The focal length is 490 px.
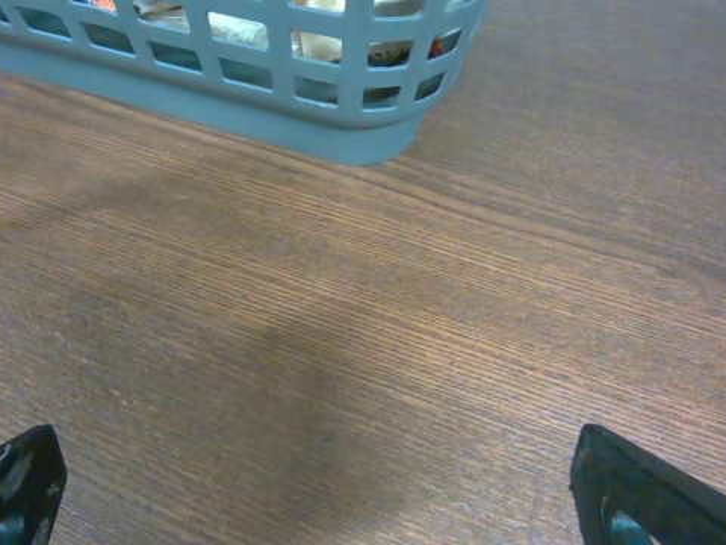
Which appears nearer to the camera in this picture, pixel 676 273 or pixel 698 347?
pixel 698 347

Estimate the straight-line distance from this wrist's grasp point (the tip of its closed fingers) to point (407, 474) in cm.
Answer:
10.2

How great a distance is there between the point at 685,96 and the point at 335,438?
31.2 cm

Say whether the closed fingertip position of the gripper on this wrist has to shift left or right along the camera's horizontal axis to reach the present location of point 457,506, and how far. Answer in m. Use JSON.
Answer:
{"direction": "right", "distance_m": 0.042}

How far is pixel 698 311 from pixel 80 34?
0.322m

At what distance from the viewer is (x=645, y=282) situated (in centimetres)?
24.5

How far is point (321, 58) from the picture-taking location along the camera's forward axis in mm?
208

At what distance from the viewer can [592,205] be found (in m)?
0.269

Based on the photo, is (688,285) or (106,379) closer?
(106,379)

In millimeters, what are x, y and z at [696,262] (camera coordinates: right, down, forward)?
(163, -5, 254)

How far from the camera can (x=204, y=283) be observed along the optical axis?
0.220 m

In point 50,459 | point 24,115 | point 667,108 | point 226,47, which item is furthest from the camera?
point 667,108

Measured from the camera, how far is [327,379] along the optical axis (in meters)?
0.202

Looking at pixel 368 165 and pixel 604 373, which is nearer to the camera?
pixel 604 373

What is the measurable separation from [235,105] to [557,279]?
0.183 m

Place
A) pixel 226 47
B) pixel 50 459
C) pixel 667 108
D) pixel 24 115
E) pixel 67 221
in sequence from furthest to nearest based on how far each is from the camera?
pixel 667 108 → pixel 24 115 → pixel 67 221 → pixel 226 47 → pixel 50 459

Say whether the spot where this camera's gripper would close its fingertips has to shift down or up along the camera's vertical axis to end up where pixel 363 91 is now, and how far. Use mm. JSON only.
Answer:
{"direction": "up", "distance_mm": 113}

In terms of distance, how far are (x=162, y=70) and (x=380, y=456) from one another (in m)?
0.207

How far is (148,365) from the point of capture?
19.7cm

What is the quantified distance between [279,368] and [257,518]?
0.057 meters

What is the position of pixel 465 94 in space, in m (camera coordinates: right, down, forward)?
(0.063, -0.111, 0.311)

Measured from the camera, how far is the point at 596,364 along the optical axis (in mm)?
218

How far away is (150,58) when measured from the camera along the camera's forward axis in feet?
0.755

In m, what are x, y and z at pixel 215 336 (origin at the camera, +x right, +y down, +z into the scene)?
(-0.064, 0.028, 0.207)

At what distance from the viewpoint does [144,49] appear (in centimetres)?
22.4

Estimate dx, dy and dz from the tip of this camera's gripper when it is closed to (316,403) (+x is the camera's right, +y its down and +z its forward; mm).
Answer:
(-11, 18, 101)
